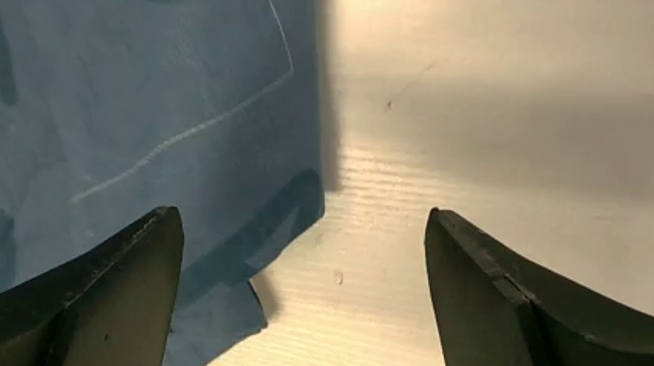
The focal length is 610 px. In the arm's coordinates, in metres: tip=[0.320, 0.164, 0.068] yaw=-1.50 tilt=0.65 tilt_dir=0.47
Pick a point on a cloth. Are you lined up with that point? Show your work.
Cloth: at (64, 6)
Spot straight below the gripper: (352, 153)
Offset right in the image ≈ -0.104 m
Offset up in the image ≈ 0.047 m
Image right, in the arm's axes = (cos(yaw), sin(yaw)) = (cos(-1.50), sin(-1.50)) = (0.071, -0.997)
Image up, in the arm's axes = (-sin(yaw), cos(yaw)) = (0.997, 0.071)
Move = offset right · image right + offset up · image up = -0.104 · (0.071, -0.997) + 0.047 · (0.997, 0.071) = (0.039, 0.107) m
Target = tip + move = (0.320, 0.164) + (0.039, 0.107) = (0.359, 0.271) m
Length of the move = √(0.039² + 0.107²) = 0.114 m
Lined up (within 0.02 m)? 0.114 ≥ 0.02, so no
